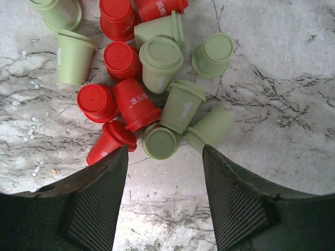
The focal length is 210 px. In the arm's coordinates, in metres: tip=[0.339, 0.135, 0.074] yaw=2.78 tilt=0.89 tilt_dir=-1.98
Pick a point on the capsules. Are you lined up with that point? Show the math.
Capsules: pixel (152, 78)
Where the gripper would land, going straight down: (160, 148)
Error right in the picture ≈ -0.006 m
Error up in the picture ≈ 0.060 m
Picture right, in the arm's axes = (cos(yaw), sin(yaw)) = (cos(2.78), sin(2.78)) = (-0.935, 0.354)
Picture up, in the arm's axes = (-sin(yaw), cos(yaw)) = (-0.354, -0.935)
Move = error right · picture right + error up · picture up = -0.006 · (-0.935, 0.354) + 0.060 · (-0.354, -0.935) = (-0.016, -0.058) m
Goal = tip + move = (0.339, 0.135) + (-0.016, -0.058) = (0.323, 0.077) m
Distance to move = √((-0.016)² + (-0.058)²) = 0.060 m
Lined up (within 0.02 m)? 0.060 ≥ 0.02, so no
